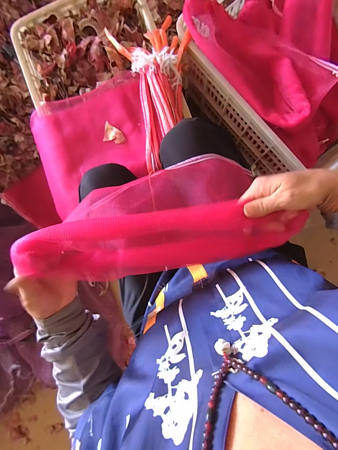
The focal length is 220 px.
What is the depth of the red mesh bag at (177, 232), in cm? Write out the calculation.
Edge pixels: (13, 265), (307, 211)
Actual span ~ 44.1 cm
Span in the image = sqrt((307 - 13)**2 + (265 - 211)**2) = 299 px
Distance = focal length * actual span / span in the image = 220 * 44.1 / 299 = 32.4 cm
